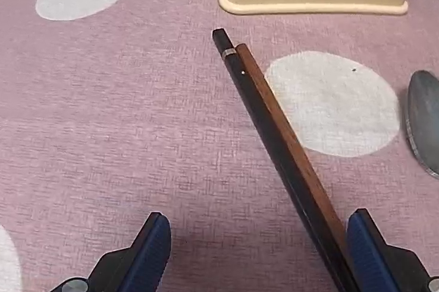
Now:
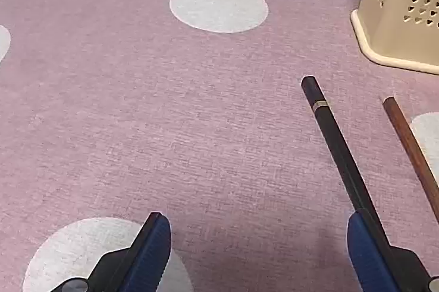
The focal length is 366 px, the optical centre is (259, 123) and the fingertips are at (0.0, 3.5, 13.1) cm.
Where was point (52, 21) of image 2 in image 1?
out of view
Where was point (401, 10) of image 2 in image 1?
out of view
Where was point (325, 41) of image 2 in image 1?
[180, 4]
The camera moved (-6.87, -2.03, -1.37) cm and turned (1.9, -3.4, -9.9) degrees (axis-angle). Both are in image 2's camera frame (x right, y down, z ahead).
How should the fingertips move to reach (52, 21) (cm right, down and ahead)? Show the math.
In image 1: out of view, so can't triangulate
Estimated depth ≈ 21.7 cm
Right of the camera ≈ -14.4 cm
Down from the camera ≈ -7.1 cm
Offset = (right, down, depth) - fingertips = (-14.4, -7.1, 21.7) - (0.0, 3.5, 13.1) = (-14.4, -10.6, 8.6) cm
If I closed now, would that point be between the fingertips? no
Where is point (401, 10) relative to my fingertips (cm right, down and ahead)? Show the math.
In image 1: out of view, so can't triangulate
Estimated depth ≈ 20.3 cm
Right of the camera ≈ 8.6 cm
Down from the camera ≈ -6.8 cm
Offset = (right, down, depth) - fingertips = (8.6, -6.8, 20.3) - (0.0, 3.5, 13.1) = (8.6, -10.3, 7.2) cm
If I closed now, would that point be between the fingertips? no
